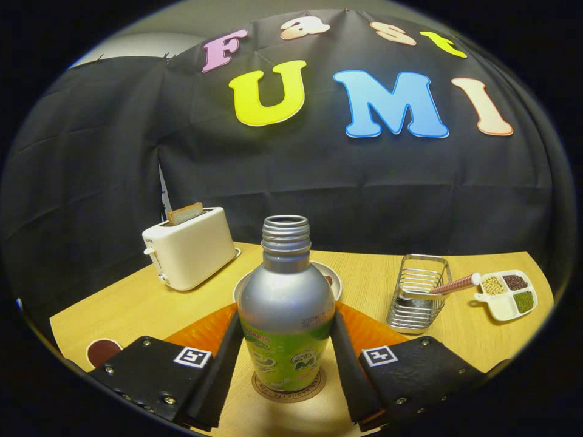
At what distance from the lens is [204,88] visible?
2.117 feet

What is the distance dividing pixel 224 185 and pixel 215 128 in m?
0.271

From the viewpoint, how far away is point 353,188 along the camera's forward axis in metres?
0.551

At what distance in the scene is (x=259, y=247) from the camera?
1.911ft

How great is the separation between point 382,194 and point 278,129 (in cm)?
39.7

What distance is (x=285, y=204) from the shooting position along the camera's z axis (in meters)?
0.649

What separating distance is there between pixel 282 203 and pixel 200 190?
0.400m

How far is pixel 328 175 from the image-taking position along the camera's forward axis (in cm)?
56.9

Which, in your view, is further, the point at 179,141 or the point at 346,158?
the point at 179,141

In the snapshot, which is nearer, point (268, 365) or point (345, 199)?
point (268, 365)

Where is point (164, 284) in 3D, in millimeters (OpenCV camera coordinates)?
(-327, 193, 411)

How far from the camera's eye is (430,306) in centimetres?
18.4

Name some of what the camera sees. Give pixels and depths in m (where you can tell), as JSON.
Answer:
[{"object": "wooden counter", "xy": [150, 303], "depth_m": 0.328}, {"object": "round cork coaster", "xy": [288, 398]}, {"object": "uncapped metal bottle", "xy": [286, 309], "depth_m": 0.094}]

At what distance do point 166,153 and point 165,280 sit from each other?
0.796 metres

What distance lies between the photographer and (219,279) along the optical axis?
42.4 cm

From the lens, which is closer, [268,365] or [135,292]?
[268,365]

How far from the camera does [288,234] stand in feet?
0.330

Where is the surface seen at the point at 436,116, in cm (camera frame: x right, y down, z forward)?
(42.2, -34.6, 38.3)
